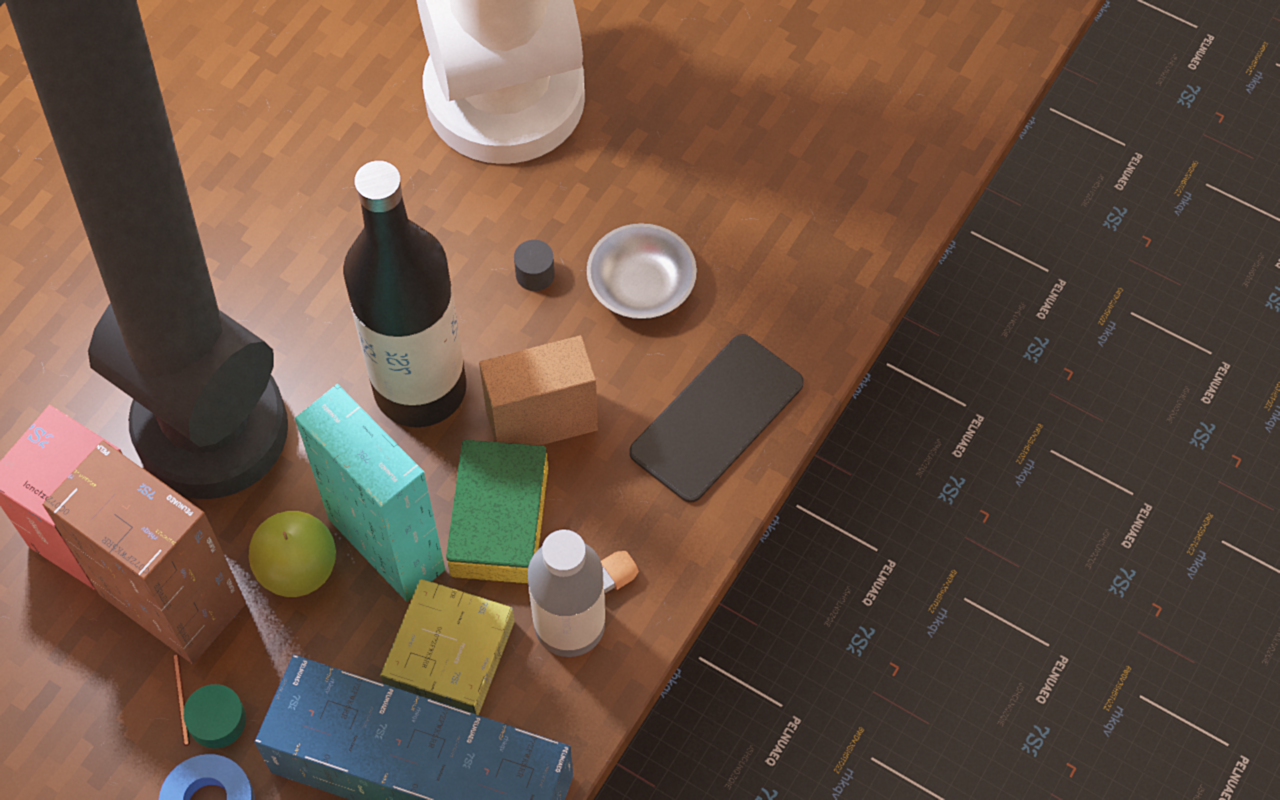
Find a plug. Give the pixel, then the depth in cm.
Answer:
(618, 570), 153.7 cm

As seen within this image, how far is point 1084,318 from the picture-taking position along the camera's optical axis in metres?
2.37

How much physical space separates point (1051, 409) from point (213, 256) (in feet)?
3.46

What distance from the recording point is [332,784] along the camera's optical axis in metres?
1.45

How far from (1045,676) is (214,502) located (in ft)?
3.27

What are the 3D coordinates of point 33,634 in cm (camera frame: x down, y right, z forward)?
(17.8, -46.1, 153.1)

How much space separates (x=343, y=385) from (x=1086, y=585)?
3.167 feet

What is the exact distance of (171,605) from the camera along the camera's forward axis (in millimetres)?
1429

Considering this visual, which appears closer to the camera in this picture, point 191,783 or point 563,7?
point 191,783

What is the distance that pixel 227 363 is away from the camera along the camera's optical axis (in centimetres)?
145.2

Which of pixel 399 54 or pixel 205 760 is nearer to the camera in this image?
pixel 205 760

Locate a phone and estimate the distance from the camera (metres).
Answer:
[716,418], 1.607 metres

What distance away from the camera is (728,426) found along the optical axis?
1604 mm

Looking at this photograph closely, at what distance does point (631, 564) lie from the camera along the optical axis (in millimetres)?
1541

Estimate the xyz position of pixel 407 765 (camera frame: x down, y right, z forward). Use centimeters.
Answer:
(25.5, -16.2, 140.8)

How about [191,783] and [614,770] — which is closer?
[191,783]

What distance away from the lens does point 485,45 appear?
5.282 feet

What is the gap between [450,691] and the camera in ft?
4.86

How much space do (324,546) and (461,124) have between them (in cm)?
40.1
